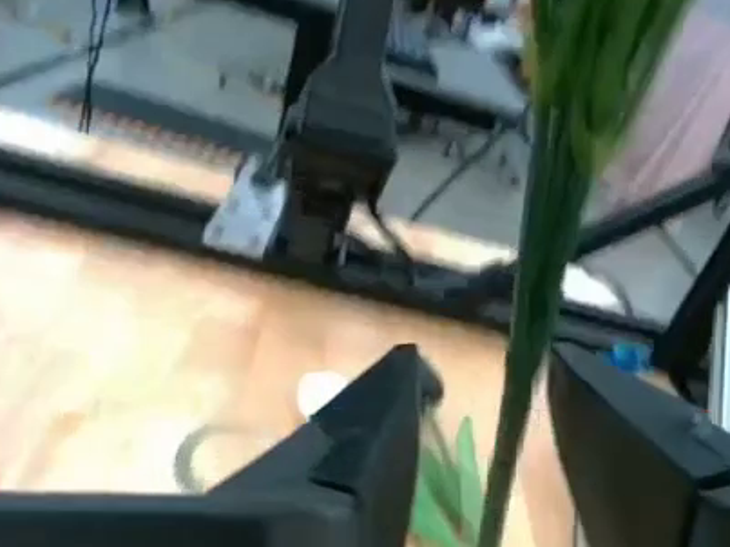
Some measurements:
Query: The point at x=533, y=221 nearer to the lens than the point at x=479, y=517?
(a) Yes
(b) No
Result: (a)
Query: Give the 3D distance separating the point at x=691, y=433 and the point at x=408, y=200.
(a) 2872 millimetres
(b) 1997 millimetres
Result: (a)
Query: does the point at x=604, y=433 sit closer to the lens than the point at x=182, y=84 does
(a) Yes
(b) No
Result: (a)
Query: Calculate the distance from the point at x=182, y=84 to the point at x=533, y=221.
(a) 1655 millimetres
(b) 7507 millimetres
(c) 777 millimetres
(d) 3525 millimetres
Result: (d)
